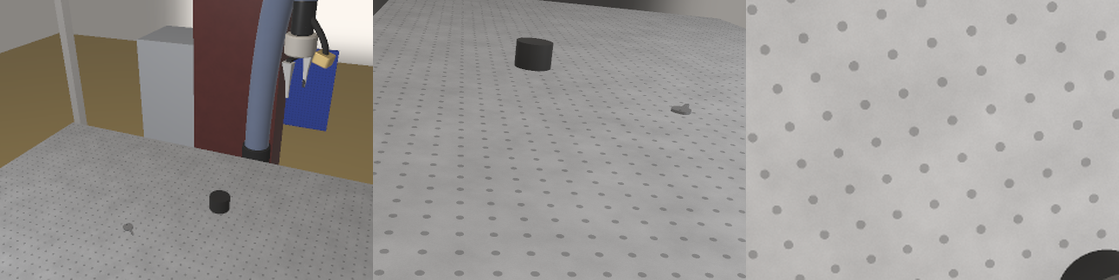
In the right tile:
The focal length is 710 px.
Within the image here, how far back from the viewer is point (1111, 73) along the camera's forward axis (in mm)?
388

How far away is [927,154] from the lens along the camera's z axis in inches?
15.26

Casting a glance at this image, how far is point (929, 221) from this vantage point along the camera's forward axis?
395 millimetres

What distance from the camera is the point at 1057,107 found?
38.9 cm

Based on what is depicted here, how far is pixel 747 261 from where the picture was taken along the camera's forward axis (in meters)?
0.390
